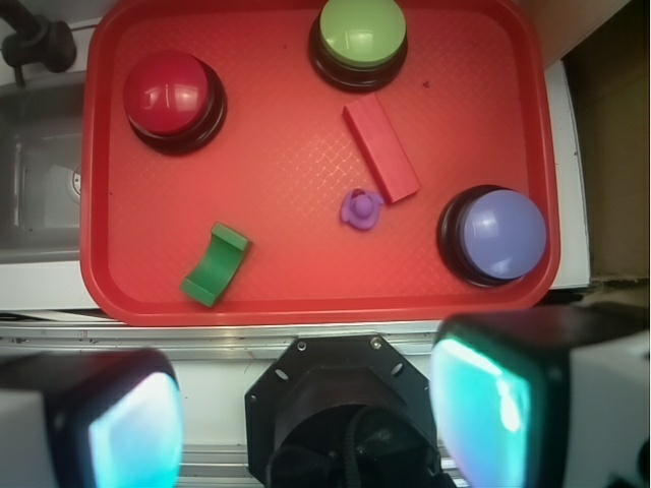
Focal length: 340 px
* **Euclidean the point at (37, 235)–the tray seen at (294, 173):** 24 cm.
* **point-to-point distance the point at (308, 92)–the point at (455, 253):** 19 cm.
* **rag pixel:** Rag not visible.
